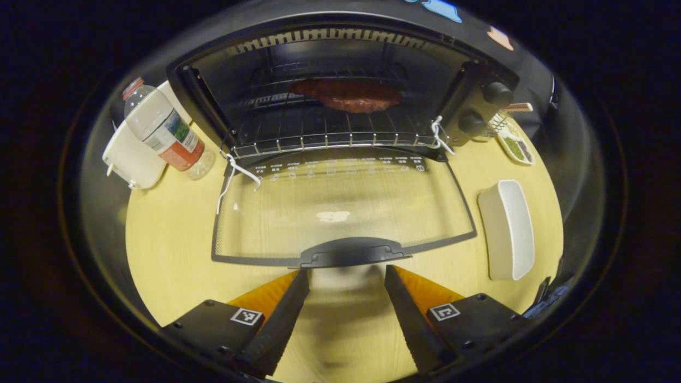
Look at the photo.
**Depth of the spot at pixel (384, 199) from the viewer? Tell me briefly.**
From the viewpoint of this photo, the spot at pixel (384, 199) is 7.7 in away.

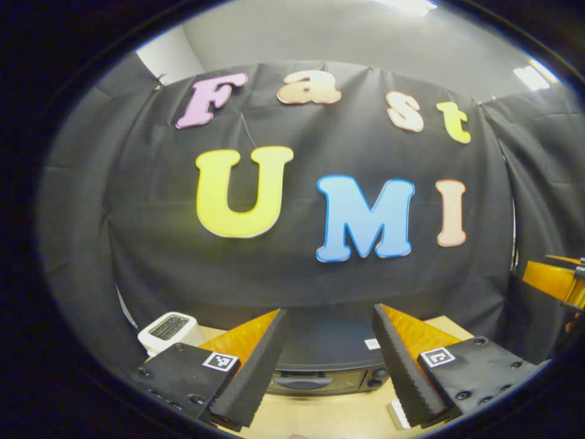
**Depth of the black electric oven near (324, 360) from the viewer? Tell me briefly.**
From the viewpoint of this photo, the black electric oven near (324, 360) is 11.4 in away.

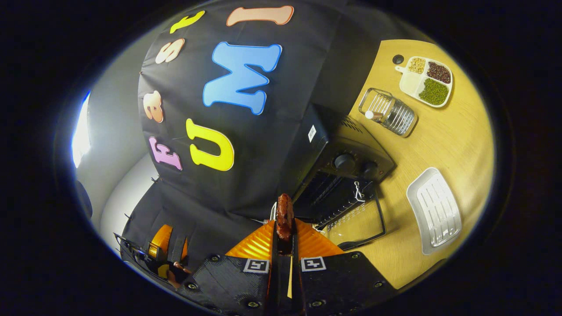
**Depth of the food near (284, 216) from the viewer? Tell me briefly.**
From the viewpoint of this photo, the food near (284, 216) is 4.2 in away.

